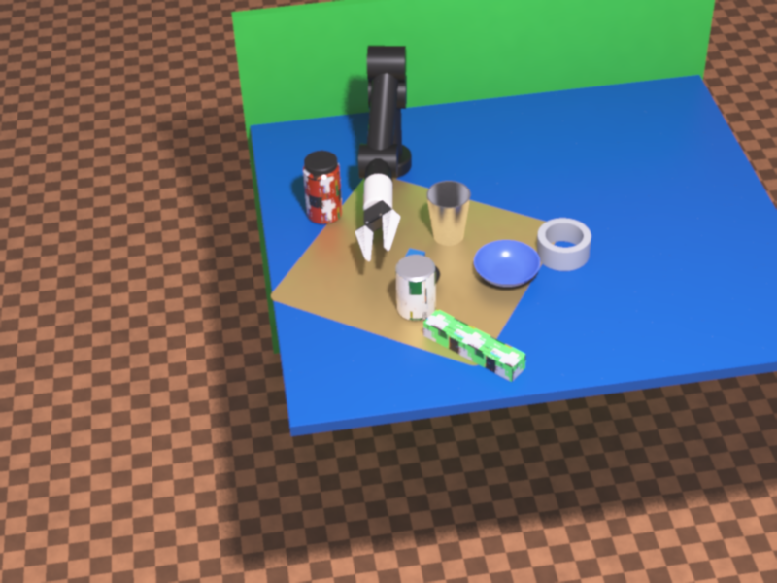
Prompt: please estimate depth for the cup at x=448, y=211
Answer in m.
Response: 2.69

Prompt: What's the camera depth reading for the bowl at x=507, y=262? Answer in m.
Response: 2.72

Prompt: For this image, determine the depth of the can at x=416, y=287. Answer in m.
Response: 2.54

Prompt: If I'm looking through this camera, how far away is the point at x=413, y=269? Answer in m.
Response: 2.55

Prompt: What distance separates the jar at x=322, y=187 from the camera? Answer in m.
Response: 2.75

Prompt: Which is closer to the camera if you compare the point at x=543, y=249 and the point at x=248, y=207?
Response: point at x=543, y=249

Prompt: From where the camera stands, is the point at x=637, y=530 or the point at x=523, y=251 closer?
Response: point at x=523, y=251

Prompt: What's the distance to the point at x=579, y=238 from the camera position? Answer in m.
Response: 2.74

